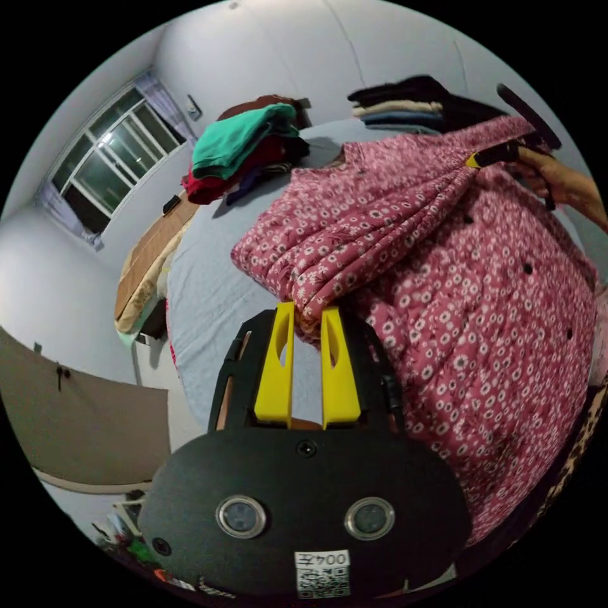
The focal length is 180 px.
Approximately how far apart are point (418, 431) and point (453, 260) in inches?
7.84

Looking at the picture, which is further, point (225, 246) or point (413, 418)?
point (225, 246)

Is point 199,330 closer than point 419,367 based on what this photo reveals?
No

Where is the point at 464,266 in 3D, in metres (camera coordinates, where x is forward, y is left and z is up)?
(0.167, -0.196, 0.056)

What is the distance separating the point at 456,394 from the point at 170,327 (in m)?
0.51

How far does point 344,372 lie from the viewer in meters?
0.08

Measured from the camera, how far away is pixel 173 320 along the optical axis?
0.34 meters

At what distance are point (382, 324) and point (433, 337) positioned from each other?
0.184ft

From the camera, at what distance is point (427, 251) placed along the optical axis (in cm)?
18.9

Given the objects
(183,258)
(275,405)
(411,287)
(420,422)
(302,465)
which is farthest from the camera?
(183,258)

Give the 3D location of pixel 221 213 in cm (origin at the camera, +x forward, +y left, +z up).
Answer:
(47.2, 26.4, 30.6)

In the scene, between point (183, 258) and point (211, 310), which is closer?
point (211, 310)

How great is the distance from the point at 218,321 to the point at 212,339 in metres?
0.04

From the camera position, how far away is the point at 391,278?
18.7 centimetres

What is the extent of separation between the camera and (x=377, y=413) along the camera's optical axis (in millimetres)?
61

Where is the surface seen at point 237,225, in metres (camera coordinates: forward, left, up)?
(0.407, 0.177, 0.220)

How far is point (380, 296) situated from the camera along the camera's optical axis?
182mm

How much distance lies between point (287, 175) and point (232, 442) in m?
0.59

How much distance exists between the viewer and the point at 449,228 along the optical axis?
187 millimetres

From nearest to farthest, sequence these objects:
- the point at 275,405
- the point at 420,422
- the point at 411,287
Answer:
1. the point at 275,405
2. the point at 420,422
3. the point at 411,287

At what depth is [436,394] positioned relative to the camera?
4.96 inches

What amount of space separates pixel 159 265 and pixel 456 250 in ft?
6.38

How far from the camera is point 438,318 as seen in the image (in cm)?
15.5
